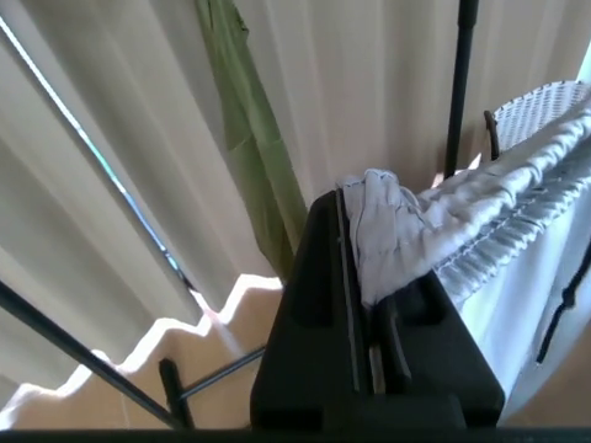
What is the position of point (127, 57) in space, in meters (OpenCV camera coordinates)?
(-0.235, -0.231, 0.570)

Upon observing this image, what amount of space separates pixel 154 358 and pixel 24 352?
0.282m

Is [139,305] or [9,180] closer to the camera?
[9,180]

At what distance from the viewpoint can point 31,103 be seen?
0.551 meters

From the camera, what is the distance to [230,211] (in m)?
0.856

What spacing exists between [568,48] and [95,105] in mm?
1103

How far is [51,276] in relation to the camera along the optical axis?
29.71 inches

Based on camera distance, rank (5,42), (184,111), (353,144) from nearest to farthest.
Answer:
(5,42)
(184,111)
(353,144)

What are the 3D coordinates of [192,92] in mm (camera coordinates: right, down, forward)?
(-163, -206, 644)

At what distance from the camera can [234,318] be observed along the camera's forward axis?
3.531 ft

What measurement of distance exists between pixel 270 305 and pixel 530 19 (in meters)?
0.937

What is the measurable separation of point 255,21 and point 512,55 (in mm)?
651

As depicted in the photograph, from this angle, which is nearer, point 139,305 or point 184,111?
point 184,111

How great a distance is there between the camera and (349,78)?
2.489 feet

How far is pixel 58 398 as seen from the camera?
1010 millimetres

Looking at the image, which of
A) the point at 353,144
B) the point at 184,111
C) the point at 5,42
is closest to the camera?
the point at 5,42

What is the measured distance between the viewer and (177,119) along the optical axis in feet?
2.175

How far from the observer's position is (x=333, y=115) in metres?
0.803

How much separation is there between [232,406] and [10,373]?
481 millimetres

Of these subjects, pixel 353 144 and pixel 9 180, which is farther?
pixel 353 144

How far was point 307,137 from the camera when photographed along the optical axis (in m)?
0.811

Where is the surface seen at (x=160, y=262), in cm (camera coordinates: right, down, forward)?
(-27.8, 8.5, 84.2)

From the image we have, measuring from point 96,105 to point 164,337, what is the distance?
0.680 metres
